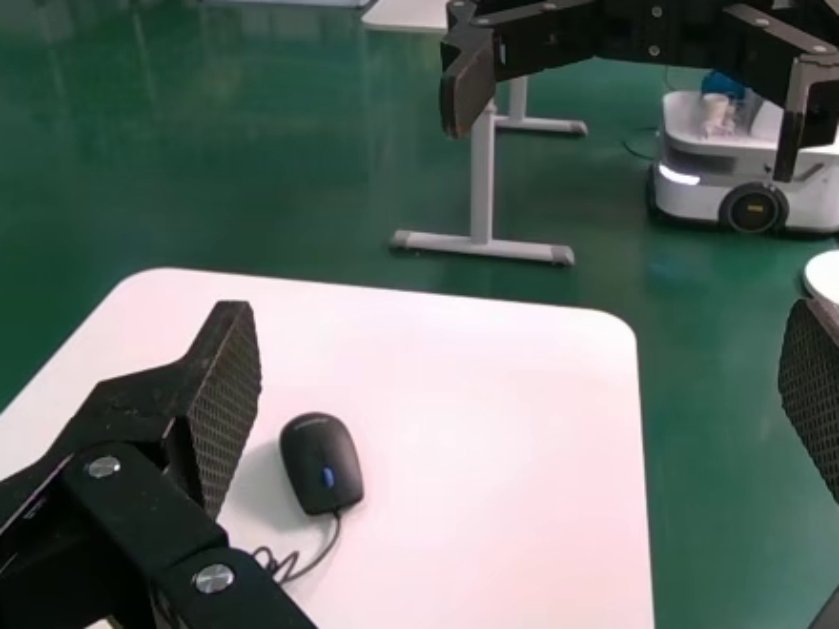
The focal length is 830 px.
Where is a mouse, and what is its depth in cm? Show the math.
Location: (317, 443)
Endpoints: (305, 414), (338, 511)
Size in pixels = √((338 − 305)² + (511 − 414)²) = 102 px
Physical size ≈ 8.0 cm
Distance from the camera = focal length × physical size ÷ size in pixels = 830 × 8.0 ÷ 102 = 65.1 cm
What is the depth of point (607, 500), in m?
0.662
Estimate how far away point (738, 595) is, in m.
1.327
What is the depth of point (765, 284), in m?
2.063
